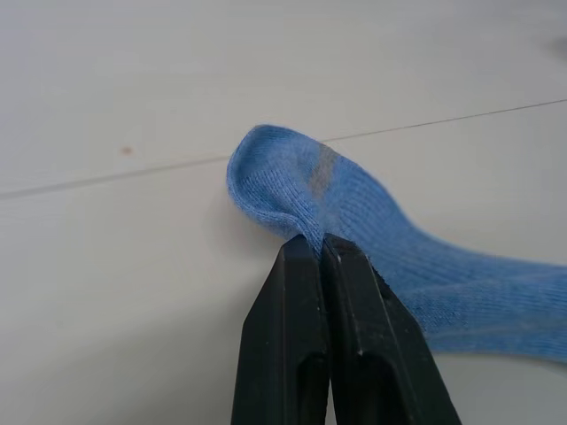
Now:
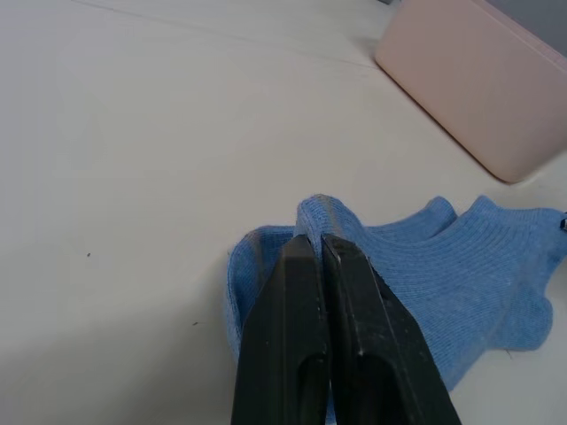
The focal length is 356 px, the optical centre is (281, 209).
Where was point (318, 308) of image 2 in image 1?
on the gripper
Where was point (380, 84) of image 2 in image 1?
out of view
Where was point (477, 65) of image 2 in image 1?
out of view
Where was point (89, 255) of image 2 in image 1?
out of view
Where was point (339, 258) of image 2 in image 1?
on the gripper
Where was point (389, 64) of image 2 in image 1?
out of view
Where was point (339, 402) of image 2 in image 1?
on the gripper
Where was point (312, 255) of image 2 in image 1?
on the gripper
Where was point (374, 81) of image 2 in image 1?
out of view
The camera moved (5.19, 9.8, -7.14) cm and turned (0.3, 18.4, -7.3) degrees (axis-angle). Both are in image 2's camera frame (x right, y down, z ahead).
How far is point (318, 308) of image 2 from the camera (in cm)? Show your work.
Same point in image 1: it moves with the camera, so can't triangulate
Estimated depth: about 6.5 cm
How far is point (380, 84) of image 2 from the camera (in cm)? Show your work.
Same point in image 1: out of view, so can't triangulate
Estimated depth: about 39.9 cm
